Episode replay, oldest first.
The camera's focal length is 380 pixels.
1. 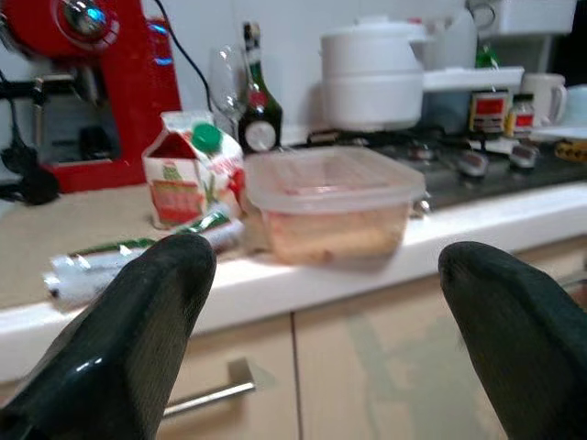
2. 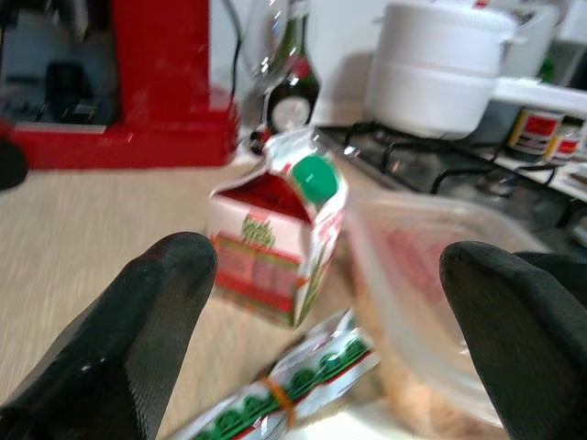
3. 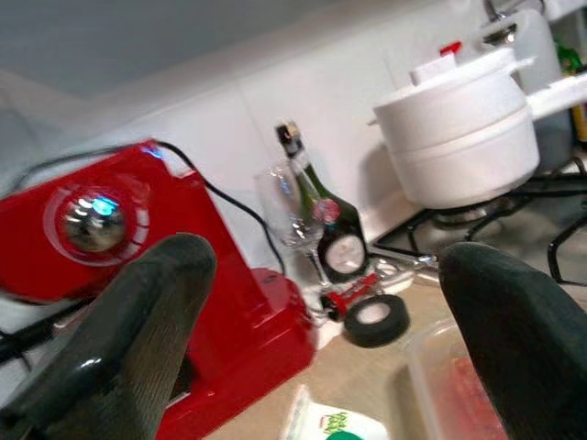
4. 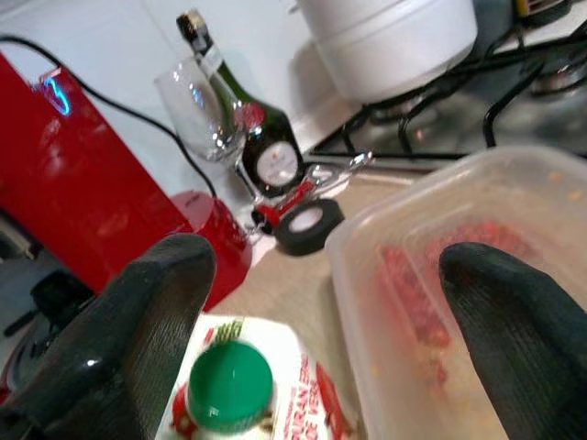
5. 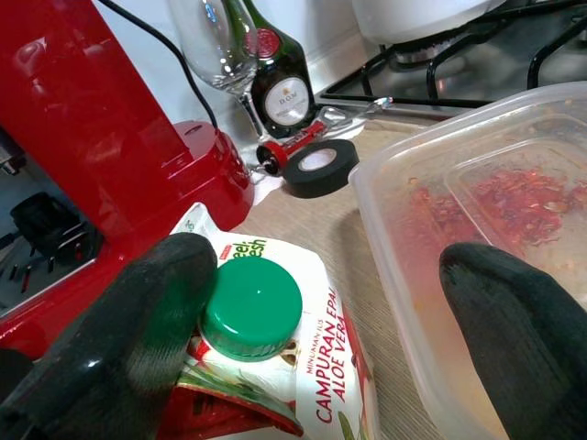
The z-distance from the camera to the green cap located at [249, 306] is 10.3cm.
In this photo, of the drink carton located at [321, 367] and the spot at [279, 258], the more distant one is the spot at [279, 258].
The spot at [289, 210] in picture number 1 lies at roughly 26.5cm from the camera.
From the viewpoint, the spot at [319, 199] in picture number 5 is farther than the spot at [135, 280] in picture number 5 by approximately 25.0cm.
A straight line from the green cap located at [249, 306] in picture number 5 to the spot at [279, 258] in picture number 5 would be 3.0cm long.
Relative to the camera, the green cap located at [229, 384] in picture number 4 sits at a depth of 12.7cm.
